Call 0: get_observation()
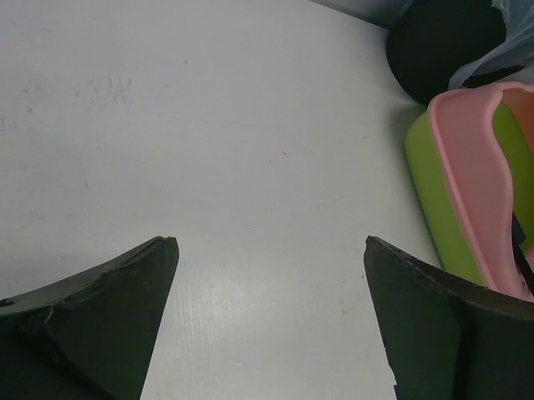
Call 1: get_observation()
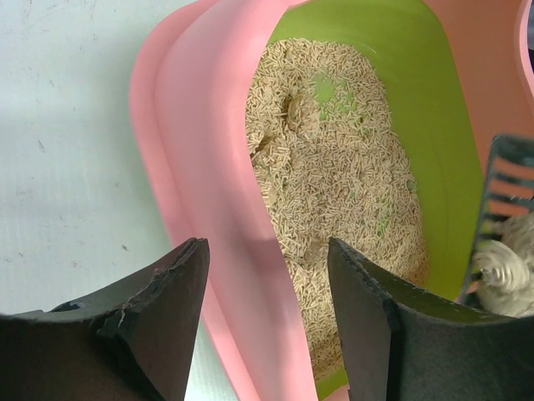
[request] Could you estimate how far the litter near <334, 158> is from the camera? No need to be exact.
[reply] 32 centimetres
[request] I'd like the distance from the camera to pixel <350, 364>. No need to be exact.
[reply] 10 centimetres
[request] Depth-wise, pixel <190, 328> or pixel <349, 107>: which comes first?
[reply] Pixel <190, 328>
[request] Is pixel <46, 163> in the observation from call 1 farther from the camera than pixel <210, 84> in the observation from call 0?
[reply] No
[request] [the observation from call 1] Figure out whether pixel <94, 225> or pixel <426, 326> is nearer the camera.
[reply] Pixel <426, 326>
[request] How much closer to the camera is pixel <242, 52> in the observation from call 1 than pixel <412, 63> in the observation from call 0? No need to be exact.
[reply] 45 centimetres
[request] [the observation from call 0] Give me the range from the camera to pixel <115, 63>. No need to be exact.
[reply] 38 centimetres
